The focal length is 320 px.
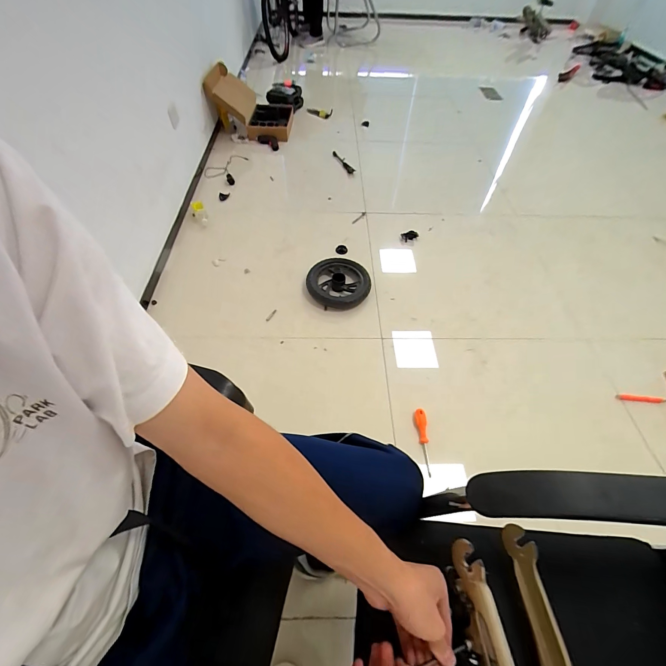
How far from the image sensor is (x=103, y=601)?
0.326 m

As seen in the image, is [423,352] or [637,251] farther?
[637,251]

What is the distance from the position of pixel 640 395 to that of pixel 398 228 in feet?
4.043

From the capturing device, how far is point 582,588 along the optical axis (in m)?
0.449

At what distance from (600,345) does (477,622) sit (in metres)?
1.279

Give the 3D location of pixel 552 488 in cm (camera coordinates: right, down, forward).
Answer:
(22.4, 15.9, 33.0)

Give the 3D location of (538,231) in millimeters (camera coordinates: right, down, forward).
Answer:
(1016, -501, 1597)

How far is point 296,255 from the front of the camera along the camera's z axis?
1564mm

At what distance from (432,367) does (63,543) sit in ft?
3.753

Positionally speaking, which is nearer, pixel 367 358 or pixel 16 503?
pixel 16 503

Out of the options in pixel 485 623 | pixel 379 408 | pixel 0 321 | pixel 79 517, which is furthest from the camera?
pixel 379 408

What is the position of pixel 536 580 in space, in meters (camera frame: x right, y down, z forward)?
(0.258, 0.315, 0.411)

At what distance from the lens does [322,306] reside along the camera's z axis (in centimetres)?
131.4

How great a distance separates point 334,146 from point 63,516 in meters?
2.265

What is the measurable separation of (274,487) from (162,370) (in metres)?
0.155

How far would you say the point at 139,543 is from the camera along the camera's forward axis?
35.7 centimetres

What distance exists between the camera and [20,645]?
23.7cm

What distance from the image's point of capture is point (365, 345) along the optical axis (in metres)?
1.216

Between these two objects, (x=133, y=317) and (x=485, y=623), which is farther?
(x=485, y=623)

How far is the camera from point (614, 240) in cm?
153.6

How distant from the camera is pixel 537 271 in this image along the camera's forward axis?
1.517 meters

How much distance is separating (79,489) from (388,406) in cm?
87.4

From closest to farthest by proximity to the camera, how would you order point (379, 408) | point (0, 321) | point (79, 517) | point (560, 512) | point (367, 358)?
point (0, 321) < point (79, 517) < point (560, 512) < point (379, 408) < point (367, 358)
